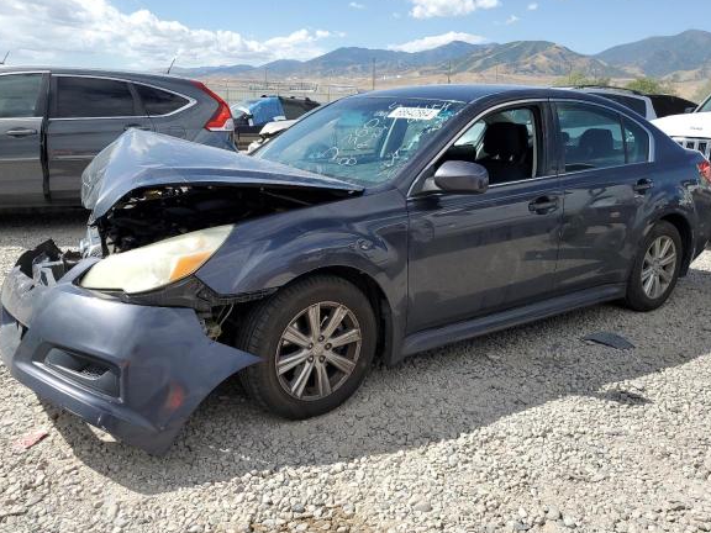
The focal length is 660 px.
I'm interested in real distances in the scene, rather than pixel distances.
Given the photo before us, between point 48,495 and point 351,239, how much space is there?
1710 mm

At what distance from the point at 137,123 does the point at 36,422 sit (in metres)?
4.71

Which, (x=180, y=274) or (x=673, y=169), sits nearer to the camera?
(x=180, y=274)

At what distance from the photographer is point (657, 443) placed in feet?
10.6

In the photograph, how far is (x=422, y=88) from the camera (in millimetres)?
4436

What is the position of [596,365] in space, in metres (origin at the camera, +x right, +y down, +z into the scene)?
(1.51, 0.62, 4.09)

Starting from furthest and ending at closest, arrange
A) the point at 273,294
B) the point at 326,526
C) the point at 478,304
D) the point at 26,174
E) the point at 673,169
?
the point at 26,174
the point at 673,169
the point at 478,304
the point at 273,294
the point at 326,526

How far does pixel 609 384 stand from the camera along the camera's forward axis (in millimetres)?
3842

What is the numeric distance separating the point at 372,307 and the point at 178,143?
53.8 inches

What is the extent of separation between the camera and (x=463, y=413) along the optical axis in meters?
3.44

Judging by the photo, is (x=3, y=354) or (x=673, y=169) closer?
(x=3, y=354)

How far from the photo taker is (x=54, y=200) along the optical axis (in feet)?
23.4

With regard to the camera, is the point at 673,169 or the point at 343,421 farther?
the point at 673,169

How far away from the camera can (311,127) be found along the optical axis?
175 inches

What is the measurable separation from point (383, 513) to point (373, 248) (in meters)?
1.27

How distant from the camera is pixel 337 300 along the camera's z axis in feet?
10.5

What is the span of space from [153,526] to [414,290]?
1688 mm

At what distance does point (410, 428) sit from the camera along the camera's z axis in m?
3.29

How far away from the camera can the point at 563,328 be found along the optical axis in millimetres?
4694

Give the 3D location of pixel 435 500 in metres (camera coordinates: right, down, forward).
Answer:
(0.33, 0.97, 2.73)

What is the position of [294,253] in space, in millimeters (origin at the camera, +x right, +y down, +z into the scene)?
(-282, -60, 3047)

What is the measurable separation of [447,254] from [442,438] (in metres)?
0.99

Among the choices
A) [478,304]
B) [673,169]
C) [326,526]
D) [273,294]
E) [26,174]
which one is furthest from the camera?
[26,174]
